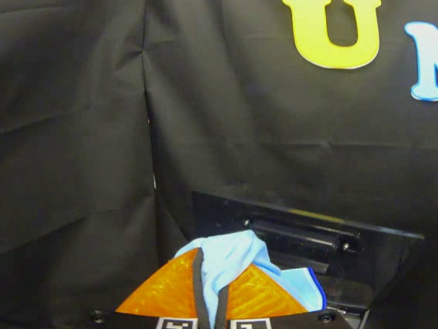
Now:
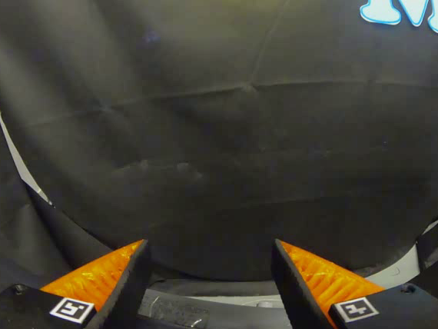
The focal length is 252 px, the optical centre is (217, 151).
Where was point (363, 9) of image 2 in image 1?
[413, 89]
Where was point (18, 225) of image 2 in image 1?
[137, 209]
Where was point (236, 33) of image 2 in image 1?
[323, 105]
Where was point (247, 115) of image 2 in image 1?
[323, 163]
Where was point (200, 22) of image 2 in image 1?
[301, 95]
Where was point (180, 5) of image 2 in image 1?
[289, 81]
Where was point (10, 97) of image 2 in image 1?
[160, 120]
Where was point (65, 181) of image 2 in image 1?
[182, 187]
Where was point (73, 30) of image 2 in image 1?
[216, 86]
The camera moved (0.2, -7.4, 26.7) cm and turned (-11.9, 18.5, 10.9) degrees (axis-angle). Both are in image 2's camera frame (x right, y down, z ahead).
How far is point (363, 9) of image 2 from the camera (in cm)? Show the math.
Same point in image 1: (413, 89)
Lens distortion: too large to triangulate
Estimated depth ≈ 42.5 cm
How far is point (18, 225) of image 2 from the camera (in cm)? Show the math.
Same point in image 1: (137, 209)
Lens distortion: too large to triangulate
Estimated depth ≈ 46.4 cm
